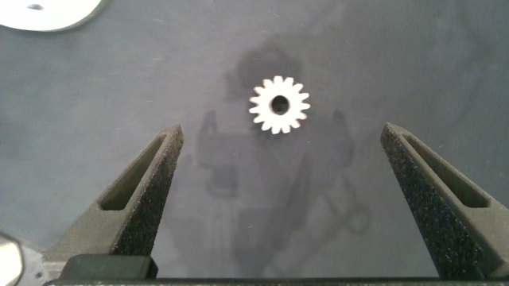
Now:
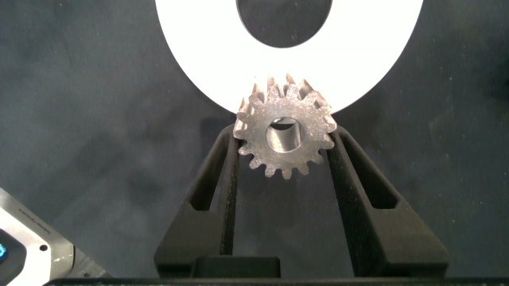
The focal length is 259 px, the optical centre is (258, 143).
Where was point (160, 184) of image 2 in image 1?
[20, 125]
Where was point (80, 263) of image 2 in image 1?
[29, 267]
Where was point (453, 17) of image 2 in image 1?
out of view
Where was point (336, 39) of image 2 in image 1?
out of view
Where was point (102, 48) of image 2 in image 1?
out of view
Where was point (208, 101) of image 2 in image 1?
[17, 33]
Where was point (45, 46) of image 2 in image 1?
out of view
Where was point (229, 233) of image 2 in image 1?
on the gripper
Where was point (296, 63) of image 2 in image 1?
out of view
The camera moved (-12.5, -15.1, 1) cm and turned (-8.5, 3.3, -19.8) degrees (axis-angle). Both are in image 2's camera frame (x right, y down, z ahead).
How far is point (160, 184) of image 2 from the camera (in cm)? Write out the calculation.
Same point in image 1: (20, 125)
Lens distortion: small
Without the rotation = (20, 125) rotated by (8.5, -3.3, 19.8) degrees = (8, -8)
Shift in y = -8 - 184 = -192 px
Pixels from centre = -8 - 143 = -151 px
Depth = (focal length · move down - pixels from centre · move ahead) / shift = (259 · (-15.1) - (-151) · 1) / (-192) = (-3910.9 - (-151)) / (-192) = -3759.9 / (-192) = 19.6 cm
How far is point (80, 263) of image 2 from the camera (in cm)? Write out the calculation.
Same point in image 1: (29, 267)
Lens distortion: small
Without the rotation = (29, 267) rotated by (8.5, -3.3, 19.8) degrees = (-13, 142)
Shift in y = 142 - 263 = -121 px
Pixels from centre = 142 - 143 = -1 px
Depth = (focal length · move down - pixels from centre · move ahead) / shift = (259 · (-15.1) - (-1) · 1) / (-121) = (-3910.9 - (-1)) / (-121) = -3909.9 / (-121) = 32.3 cm
